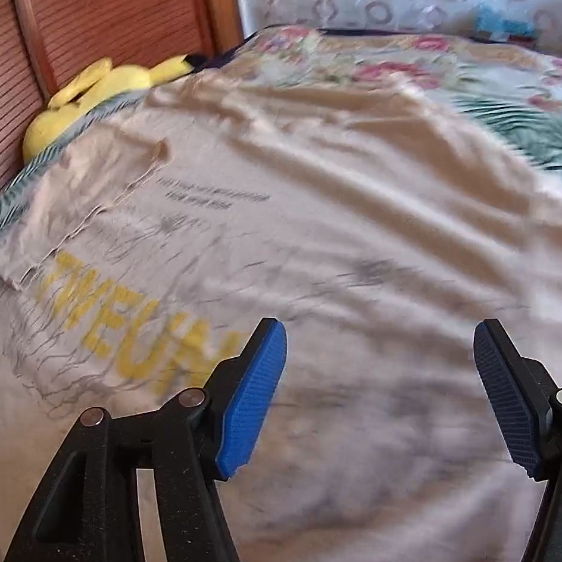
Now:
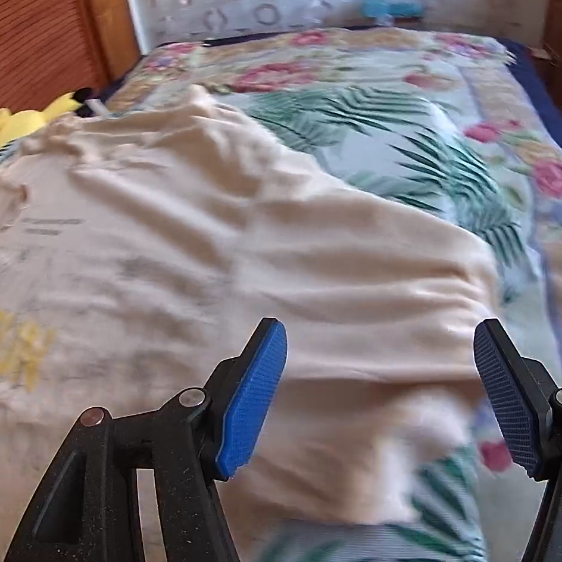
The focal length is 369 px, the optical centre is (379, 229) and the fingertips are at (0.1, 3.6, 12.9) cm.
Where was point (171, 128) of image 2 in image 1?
[377, 114]
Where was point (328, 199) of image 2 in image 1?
out of view
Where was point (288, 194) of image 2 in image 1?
out of view
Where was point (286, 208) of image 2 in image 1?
out of view
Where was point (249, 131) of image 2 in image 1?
[484, 138]
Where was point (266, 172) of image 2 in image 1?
[530, 191]
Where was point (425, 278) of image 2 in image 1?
out of view
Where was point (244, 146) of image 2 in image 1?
[491, 155]
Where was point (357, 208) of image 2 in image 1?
out of view
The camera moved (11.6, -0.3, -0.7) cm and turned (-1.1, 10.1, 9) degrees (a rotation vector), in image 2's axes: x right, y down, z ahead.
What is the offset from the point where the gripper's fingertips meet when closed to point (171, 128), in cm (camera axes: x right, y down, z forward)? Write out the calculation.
Same point in image 1: (377, 114)
Lens distortion: too large to triangulate
Depth by eye ≈ 27.2 cm
Right of the camera ≈ -17.9 cm
Down from the camera ≈ -8.7 cm
Offset = (right, down, depth) - fingertips = (-17.9, -8.7, 27.2) - (0.1, 3.6, 12.9) = (-18.0, -12.3, 14.3) cm
Between the fingers? no
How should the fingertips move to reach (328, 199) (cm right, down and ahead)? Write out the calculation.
Same point in image 1: out of view, so can't triangulate
Depth by eye ≈ 20.5 cm
Right of the camera = (x - centre x) · depth / focal length = (328 - 379) · 20.5 / 369 = -2.8 cm
Down from the camera = (y - centre y) · depth / focal length = (199 - 229) · 20.5 / 369 = -1.7 cm
Offset = (right, down, depth) - fingertips = (-2.8, -1.7, 20.5) - (0.1, 3.6, 12.9) = (-2.9, -5.3, 7.6) cm
Between the fingers? no
